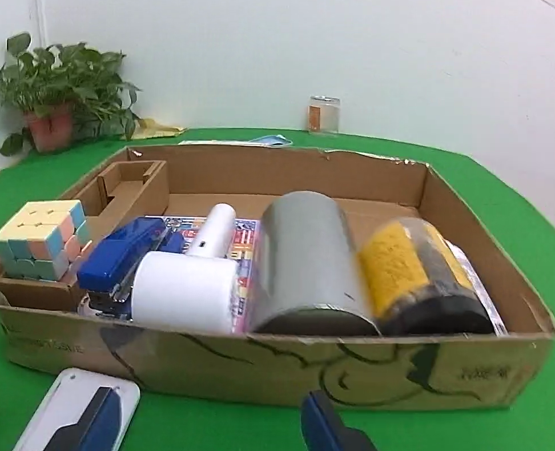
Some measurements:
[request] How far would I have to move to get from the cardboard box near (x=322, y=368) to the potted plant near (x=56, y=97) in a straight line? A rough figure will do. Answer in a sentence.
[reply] The segment joining the cardboard box near (x=322, y=368) and the potted plant near (x=56, y=97) has a length of 929 millimeters.
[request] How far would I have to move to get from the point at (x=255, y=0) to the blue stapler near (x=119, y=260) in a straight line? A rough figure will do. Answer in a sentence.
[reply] The segment joining the point at (x=255, y=0) and the blue stapler near (x=119, y=260) has a length of 895 millimeters.
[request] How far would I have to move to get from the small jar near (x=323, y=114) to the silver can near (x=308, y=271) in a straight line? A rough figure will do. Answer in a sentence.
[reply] The segment joining the small jar near (x=323, y=114) and the silver can near (x=308, y=271) has a length of 779 millimeters.
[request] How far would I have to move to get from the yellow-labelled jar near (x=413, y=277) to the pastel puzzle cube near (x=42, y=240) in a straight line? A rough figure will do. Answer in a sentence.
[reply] The segment joining the yellow-labelled jar near (x=413, y=277) and the pastel puzzle cube near (x=42, y=240) has a length of 238 millimeters.
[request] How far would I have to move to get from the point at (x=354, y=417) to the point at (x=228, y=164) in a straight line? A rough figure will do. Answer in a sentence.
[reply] The segment joining the point at (x=354, y=417) and the point at (x=228, y=164) has a length of 381 millimeters.
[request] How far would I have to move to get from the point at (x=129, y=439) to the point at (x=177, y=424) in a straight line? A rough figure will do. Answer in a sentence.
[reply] The segment joining the point at (x=129, y=439) and the point at (x=177, y=424) has a length of 33 millimeters.
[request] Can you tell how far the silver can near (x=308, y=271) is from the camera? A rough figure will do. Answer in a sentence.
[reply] The silver can near (x=308, y=271) lies at roughly 200 millimeters from the camera.
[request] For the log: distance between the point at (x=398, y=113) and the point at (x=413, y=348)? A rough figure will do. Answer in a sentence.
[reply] A straight line from the point at (x=398, y=113) to the point at (x=413, y=348) would be 908 millimeters long.
